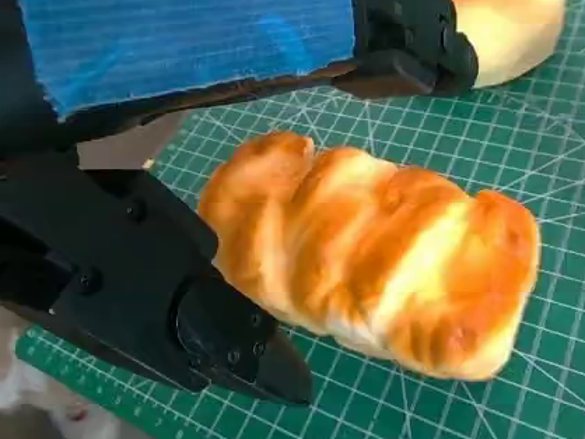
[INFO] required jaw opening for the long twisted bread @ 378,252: 0.057 m
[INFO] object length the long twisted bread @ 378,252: 0.105 m
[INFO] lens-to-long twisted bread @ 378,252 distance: 0.152 m
